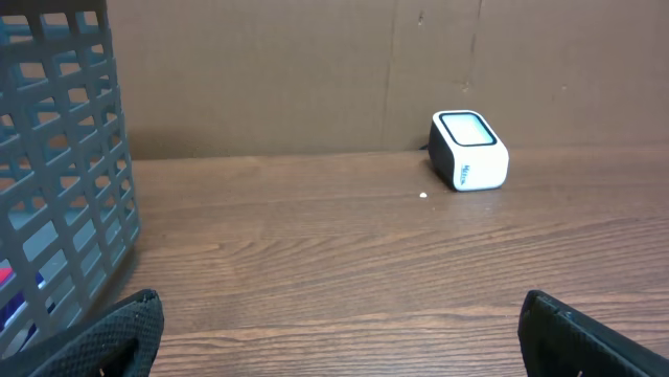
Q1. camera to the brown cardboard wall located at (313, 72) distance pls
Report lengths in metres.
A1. around 0.58 m

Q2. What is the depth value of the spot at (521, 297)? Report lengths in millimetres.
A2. around 325 mm

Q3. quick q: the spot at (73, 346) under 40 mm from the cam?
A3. no

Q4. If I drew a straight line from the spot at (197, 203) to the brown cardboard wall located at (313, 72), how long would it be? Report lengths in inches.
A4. around 11 in

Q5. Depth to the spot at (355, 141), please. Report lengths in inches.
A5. around 25 in

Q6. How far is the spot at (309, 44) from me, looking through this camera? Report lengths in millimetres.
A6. around 553 mm

